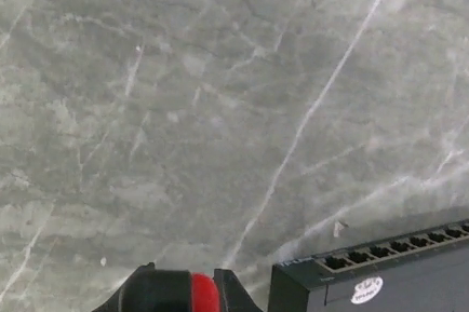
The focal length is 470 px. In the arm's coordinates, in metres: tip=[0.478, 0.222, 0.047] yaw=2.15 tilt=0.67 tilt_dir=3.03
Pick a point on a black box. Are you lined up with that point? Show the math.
Black box: at (404, 289)
Where the gripper would land if lowered vertically: (150, 238)
Offset right in the image ≈ 0.122 m
Offset up in the image ≈ -0.045 m
Image right, in the arm's axes = (cos(yaw), sin(yaw)) = (cos(2.15), sin(2.15)) = (-0.547, 0.837)
Image up, in the arm's axes = (-sin(yaw), cos(yaw)) = (-0.837, -0.547)
Move = offset right · image right + offset up · image up = 0.122 · (-0.547, 0.837) + (-0.045) · (-0.837, -0.547) = (-0.029, 0.127) m
Goal = tip + move = (0.478, 0.222) + (-0.029, 0.127) = (0.449, 0.349) m
Distance to move = √((-0.029)² + 0.127²) = 0.130 m
Lined up (within 0.02 m)? 0.130 ≥ 0.02, so no
